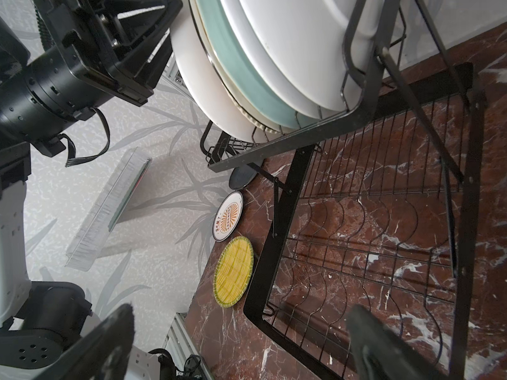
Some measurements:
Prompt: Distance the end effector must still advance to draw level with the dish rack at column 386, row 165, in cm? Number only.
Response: 29.9

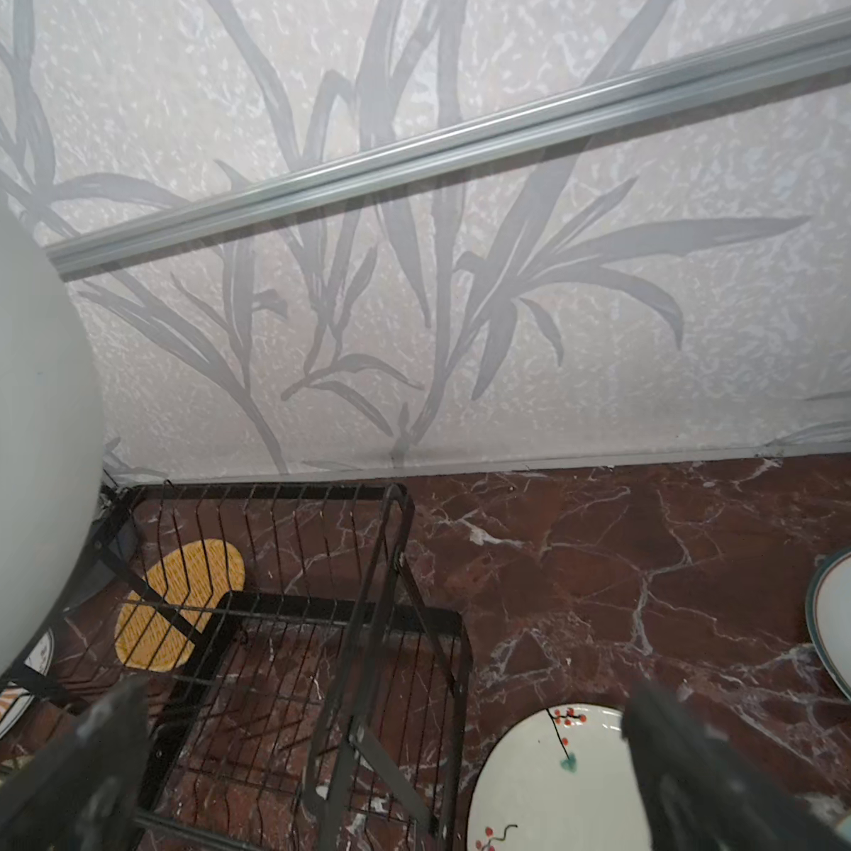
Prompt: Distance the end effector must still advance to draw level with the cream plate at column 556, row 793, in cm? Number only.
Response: 16.4

